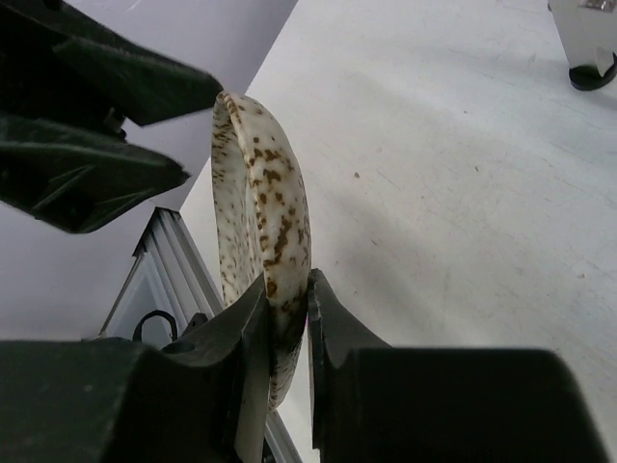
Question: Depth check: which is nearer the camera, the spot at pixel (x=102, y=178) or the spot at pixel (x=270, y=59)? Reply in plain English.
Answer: Pretty sure it's the spot at pixel (x=102, y=178).

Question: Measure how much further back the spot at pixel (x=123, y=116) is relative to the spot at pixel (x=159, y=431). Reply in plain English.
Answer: Roughly 15 cm.

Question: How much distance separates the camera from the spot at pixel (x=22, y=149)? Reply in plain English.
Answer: The depth is 15 cm.

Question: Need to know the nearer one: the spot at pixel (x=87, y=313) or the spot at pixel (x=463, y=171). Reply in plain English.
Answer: That would be the spot at pixel (x=463, y=171).

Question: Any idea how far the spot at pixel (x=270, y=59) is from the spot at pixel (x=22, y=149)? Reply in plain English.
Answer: About 39 cm, straight-line.

